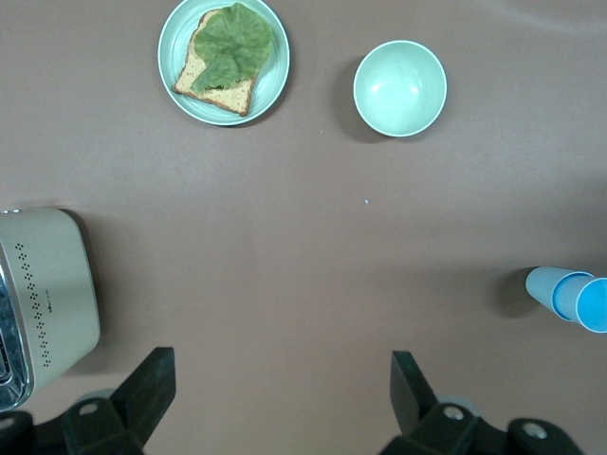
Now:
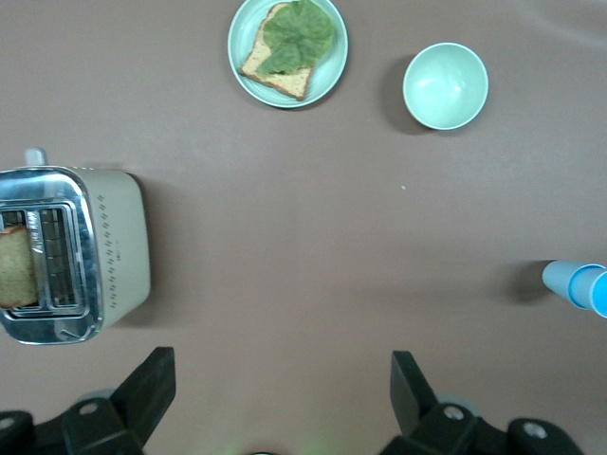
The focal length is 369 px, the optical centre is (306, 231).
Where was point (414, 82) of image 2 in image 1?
[367, 87]
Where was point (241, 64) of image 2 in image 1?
[175, 82]
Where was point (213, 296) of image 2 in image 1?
[171, 335]
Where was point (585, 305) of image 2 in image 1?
[571, 317]
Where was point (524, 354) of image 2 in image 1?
[513, 370]
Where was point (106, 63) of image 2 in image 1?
[28, 91]
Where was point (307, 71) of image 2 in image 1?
[248, 83]
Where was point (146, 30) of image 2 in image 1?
[68, 52]
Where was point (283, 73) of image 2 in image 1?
[220, 88]
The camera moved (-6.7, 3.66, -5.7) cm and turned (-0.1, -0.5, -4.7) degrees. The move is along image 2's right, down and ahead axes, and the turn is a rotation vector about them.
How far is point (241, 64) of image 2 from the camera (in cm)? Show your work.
In image 1: (175, 82)
Lens distortion: small
Corrected for the turn = (175, 82) rotated by (0.1, 0.5, 4.7) degrees = (191, 72)
Shift in x = 191 − 241 = -50 px
Pixels from centre = 191 − 306 = -115 px
Depth = (focal length × move right − pixels from centre × move ahead) / shift = (369 × (-6.7) − (-115) × (-5.7)) / (-50) = (-2472.3 − 655.5) / (-50) = -3127.8 / (-50) = 62.6 cm
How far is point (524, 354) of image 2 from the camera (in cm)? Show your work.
In image 1: (513, 370)
Lens distortion: small
Corrected for the turn = (513, 370) rotated by (0.1, 0.5, 4.7) degrees = (505, 387)
Shift in y = 387 − 354 = 33 px
Pixels from centre = 387 − 231 = 156 px
Depth = (focal length × move down − pixels from centre × move ahead) / shift = (369 × 3.66 − 156 × (-5.7)) / 33 = (1350.54 − (-889.2)) / 33 = 2239.74 / 33 = 67.9 cm
